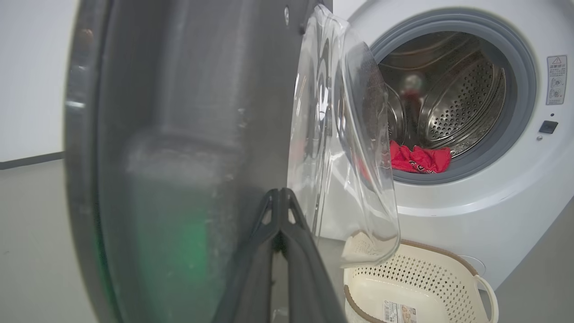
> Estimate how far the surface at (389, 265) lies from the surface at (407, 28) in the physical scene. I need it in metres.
Approx. 0.570 m
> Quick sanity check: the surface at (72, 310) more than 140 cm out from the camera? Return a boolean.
False
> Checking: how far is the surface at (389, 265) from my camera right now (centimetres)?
Approx. 60.7 cm
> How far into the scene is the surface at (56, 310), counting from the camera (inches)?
Approx. 21.5 in
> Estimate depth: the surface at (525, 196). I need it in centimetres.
Approx. 42.0 cm
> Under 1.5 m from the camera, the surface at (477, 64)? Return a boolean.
True
